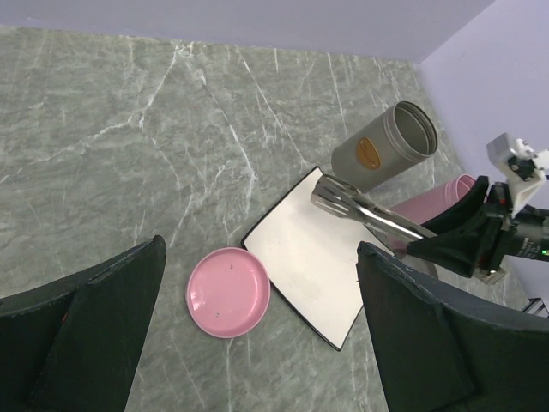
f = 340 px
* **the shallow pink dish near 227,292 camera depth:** 44 cm
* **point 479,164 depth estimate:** 90 cm
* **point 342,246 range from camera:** 56 cm
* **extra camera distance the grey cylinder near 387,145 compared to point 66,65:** 8 cm
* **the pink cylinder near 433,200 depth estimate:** 56 cm
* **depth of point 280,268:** 49 cm
